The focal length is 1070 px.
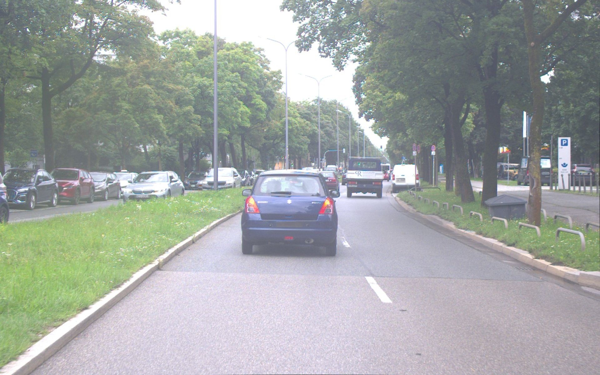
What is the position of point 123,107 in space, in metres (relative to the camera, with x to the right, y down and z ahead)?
(-11.19, -4.87, 68.54)

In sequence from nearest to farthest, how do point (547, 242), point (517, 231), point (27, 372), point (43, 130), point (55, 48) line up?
point (27, 372) < point (547, 242) < point (517, 231) < point (55, 48) < point (43, 130)

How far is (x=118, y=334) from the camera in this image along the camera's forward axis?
997 cm

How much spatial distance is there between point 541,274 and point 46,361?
11.4 metres

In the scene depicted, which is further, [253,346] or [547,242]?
[547,242]

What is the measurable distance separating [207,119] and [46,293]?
68667mm

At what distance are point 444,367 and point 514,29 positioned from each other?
19.9 meters

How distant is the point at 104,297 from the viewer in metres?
11.3

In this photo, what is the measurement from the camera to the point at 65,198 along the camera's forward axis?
46.1 meters

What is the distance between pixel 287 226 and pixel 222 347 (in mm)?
8312

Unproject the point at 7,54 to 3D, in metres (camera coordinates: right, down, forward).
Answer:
(-12.30, -5.43, 45.34)

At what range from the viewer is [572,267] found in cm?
1711

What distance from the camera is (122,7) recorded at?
53.1m

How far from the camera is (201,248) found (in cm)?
2057

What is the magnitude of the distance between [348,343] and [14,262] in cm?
640

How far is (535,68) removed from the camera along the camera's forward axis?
29.1 meters

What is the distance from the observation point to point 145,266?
14907 mm

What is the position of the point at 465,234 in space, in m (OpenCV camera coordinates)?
(4.27, 1.29, 27.32)

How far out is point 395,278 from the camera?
631 inches

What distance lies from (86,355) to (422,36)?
88.1ft

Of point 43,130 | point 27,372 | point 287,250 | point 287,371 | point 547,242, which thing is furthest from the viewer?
point 43,130

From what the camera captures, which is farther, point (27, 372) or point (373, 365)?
point (373, 365)
